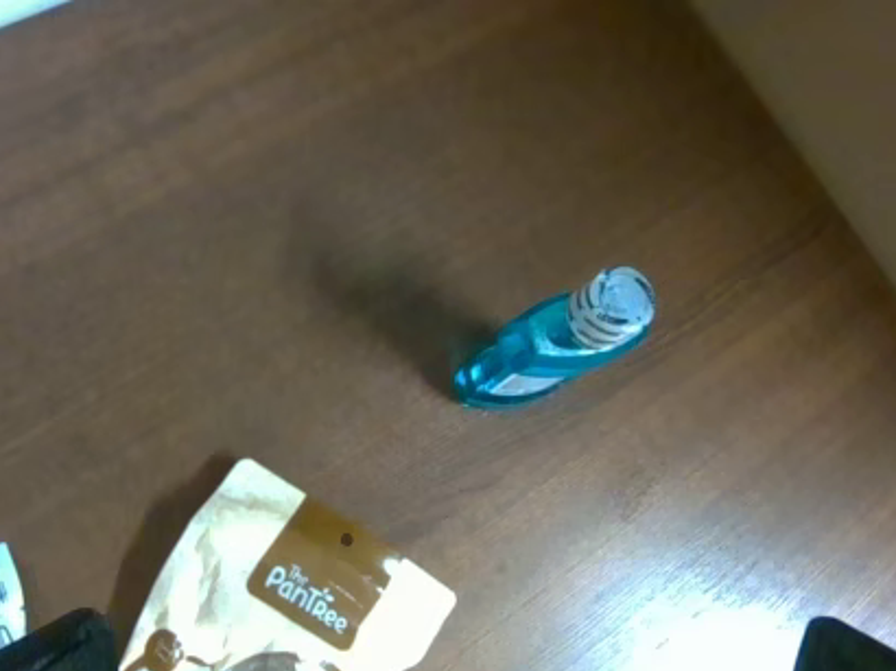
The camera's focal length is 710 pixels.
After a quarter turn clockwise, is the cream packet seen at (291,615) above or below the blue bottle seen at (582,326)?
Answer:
above
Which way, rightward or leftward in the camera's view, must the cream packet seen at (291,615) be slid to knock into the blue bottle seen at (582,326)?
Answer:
rightward
